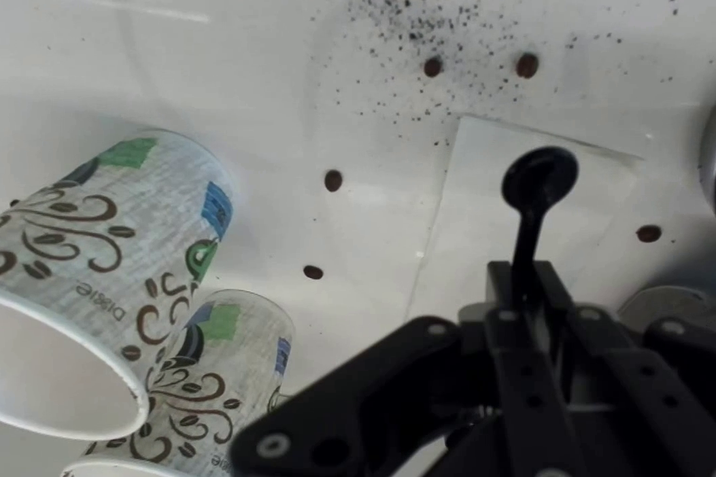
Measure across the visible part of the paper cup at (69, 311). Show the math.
Physical span ≈ 12.9 cm
Opposite edges: (21, 427), (146, 132)
Apparent span = sqrt((146 - 21)^2 + (427 - 132)^2) = 320 px
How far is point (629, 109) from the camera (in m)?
0.197
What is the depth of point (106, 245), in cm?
17.2
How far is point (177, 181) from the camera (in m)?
0.212
